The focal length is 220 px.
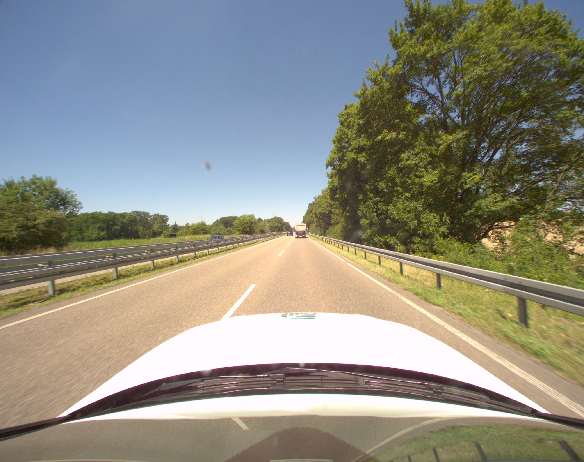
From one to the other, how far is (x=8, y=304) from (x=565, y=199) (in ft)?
71.7

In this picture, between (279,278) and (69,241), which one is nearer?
(279,278)

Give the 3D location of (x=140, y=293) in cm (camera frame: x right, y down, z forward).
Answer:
(-405, 163, 567)

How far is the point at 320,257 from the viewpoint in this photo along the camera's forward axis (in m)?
12.7

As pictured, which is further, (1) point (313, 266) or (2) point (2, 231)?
(2) point (2, 231)

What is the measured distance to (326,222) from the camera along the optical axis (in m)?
48.6

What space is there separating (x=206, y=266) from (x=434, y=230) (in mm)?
10826

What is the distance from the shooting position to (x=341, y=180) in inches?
889

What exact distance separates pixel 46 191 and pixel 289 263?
30.8 m

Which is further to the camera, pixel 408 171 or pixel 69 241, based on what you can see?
pixel 69 241

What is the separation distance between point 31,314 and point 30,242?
78.9ft

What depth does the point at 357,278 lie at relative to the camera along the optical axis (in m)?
6.99

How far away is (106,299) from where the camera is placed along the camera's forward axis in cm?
521

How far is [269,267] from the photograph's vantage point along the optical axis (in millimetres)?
9349

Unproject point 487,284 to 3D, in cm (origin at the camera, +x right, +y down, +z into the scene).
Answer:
(338, 96, 386)

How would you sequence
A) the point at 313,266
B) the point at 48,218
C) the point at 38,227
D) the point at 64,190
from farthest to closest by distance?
the point at 64,190 > the point at 38,227 > the point at 48,218 > the point at 313,266

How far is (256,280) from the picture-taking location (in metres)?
7.01

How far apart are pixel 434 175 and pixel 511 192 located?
6675 mm

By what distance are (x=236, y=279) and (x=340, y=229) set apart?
28.8 meters

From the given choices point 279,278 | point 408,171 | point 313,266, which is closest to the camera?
point 279,278

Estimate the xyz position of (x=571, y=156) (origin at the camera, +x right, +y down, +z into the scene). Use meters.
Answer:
(13.42, -3.52, 10.66)

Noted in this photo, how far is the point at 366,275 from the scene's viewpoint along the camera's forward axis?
24.5 ft

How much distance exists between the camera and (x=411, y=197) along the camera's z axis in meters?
12.0
